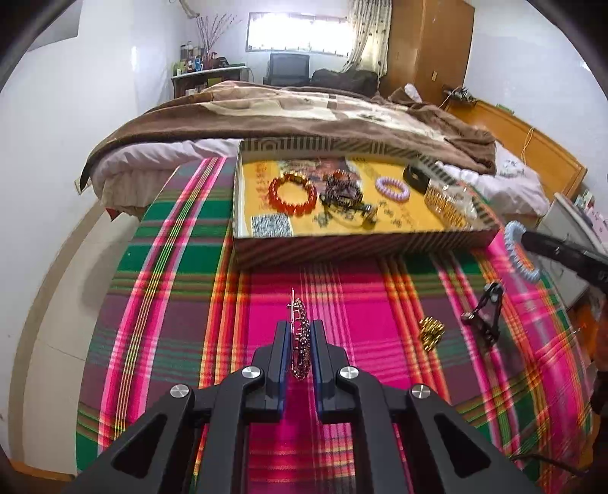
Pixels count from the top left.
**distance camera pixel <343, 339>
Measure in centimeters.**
15.7 centimeters

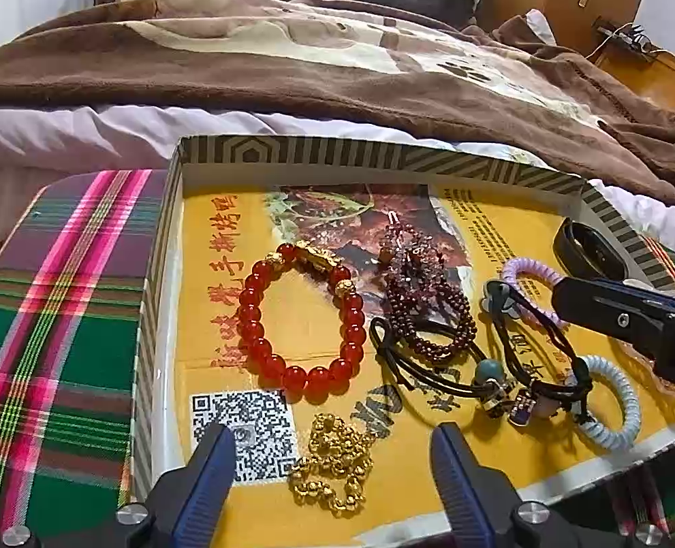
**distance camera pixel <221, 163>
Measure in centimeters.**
25.3 centimeters

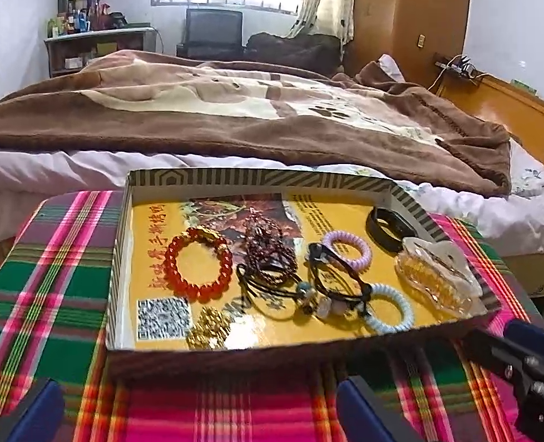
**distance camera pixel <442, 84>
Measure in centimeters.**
192.1 centimeters

